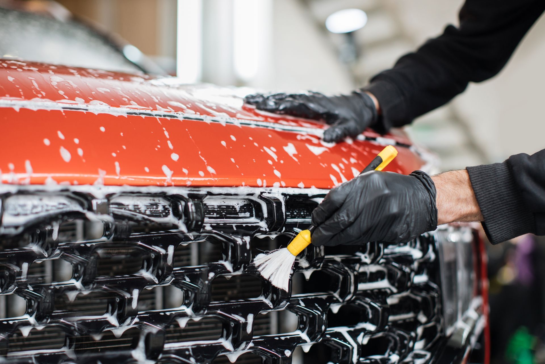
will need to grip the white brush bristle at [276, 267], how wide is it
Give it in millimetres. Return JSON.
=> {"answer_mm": 47}
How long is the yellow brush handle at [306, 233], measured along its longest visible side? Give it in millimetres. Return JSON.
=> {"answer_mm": 179}
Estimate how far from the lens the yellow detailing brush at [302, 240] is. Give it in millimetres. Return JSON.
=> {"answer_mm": 751}
